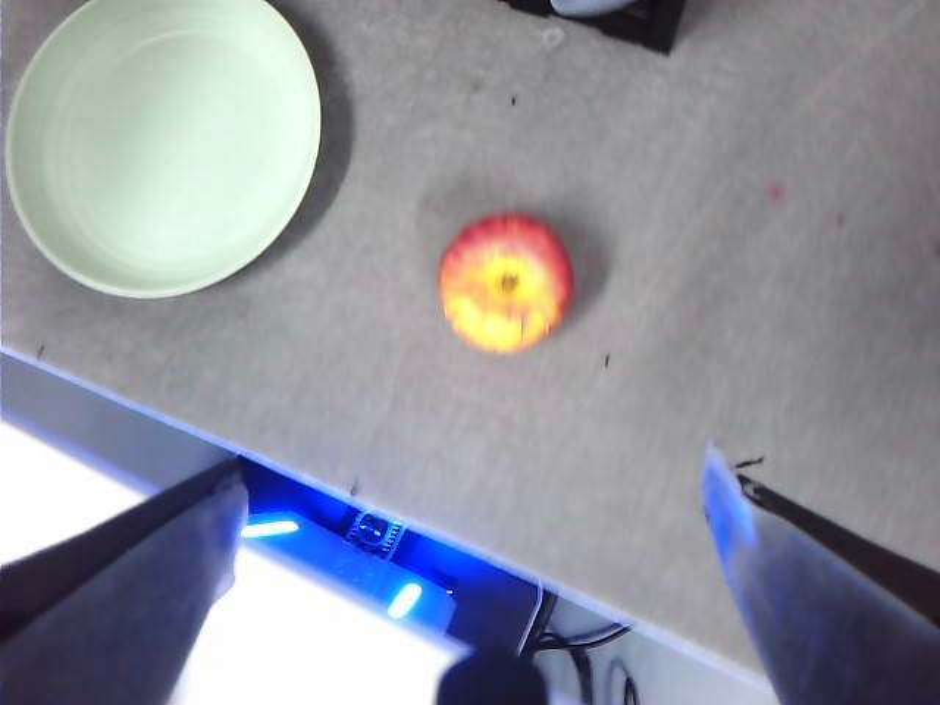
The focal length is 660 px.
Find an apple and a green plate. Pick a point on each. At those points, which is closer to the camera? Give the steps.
Apple: pixel (507, 275), depth ≈ 32.6 cm
Green plate: pixel (165, 125), depth ≈ 41.8 cm
Compare the depths: 32.6 < 41.8
Answer: apple
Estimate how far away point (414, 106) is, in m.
0.403
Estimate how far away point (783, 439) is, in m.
0.357
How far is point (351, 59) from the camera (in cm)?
41.1
